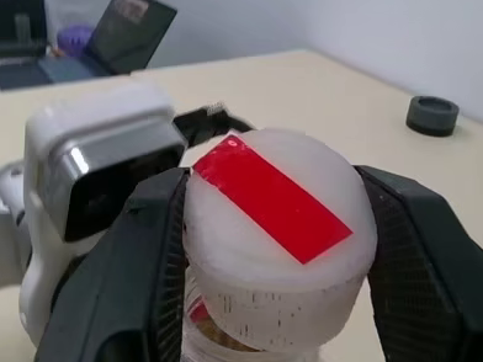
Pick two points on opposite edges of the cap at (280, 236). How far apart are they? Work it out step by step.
Actual size: about 4.2 cm
Edge pixels: (280, 129), (280, 350)
Size in the image = 350 - 129 = 221 px
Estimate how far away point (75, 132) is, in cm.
15.0
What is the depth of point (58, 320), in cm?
6.2
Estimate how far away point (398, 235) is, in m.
0.079
